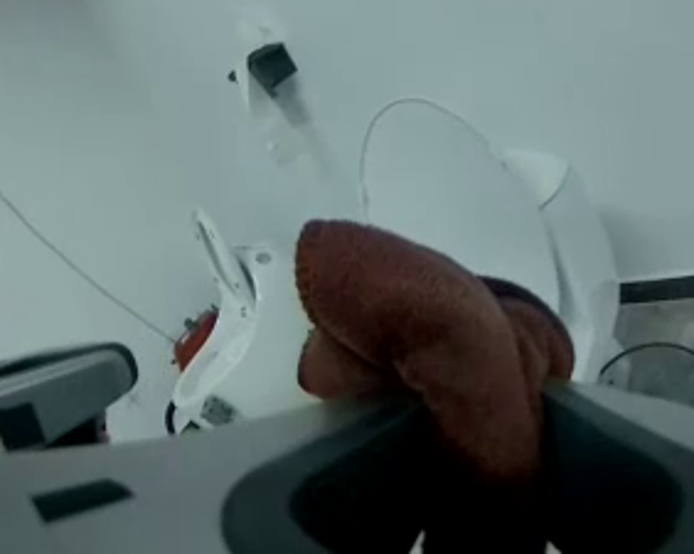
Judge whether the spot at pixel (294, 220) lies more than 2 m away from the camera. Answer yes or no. No
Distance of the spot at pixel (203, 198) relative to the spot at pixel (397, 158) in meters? About 1.68 m
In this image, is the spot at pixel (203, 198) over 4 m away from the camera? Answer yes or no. No
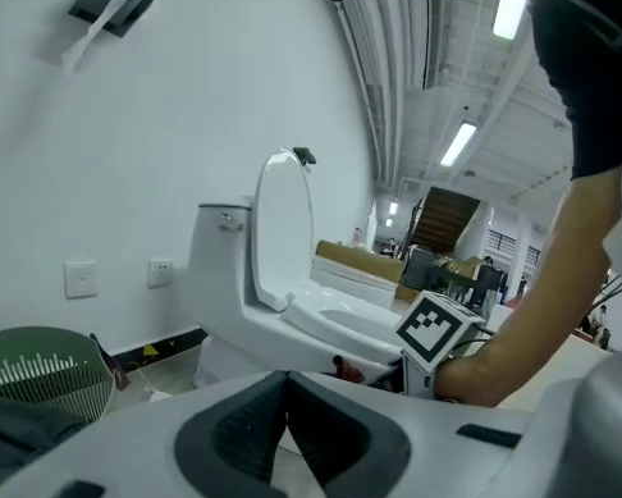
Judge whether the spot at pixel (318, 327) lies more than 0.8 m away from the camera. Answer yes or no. No
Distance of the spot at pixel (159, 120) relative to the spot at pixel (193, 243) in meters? About 0.40 m
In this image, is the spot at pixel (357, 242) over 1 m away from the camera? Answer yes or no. Yes
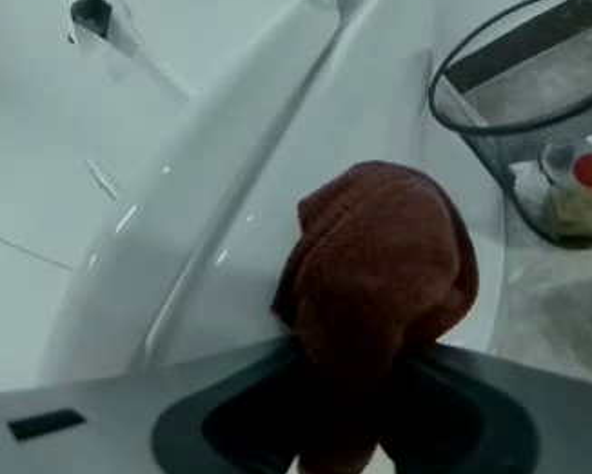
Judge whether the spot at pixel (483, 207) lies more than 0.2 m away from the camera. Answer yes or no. Yes
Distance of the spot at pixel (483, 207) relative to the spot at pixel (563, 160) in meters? About 0.14 m
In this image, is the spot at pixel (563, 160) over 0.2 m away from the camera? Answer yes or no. Yes
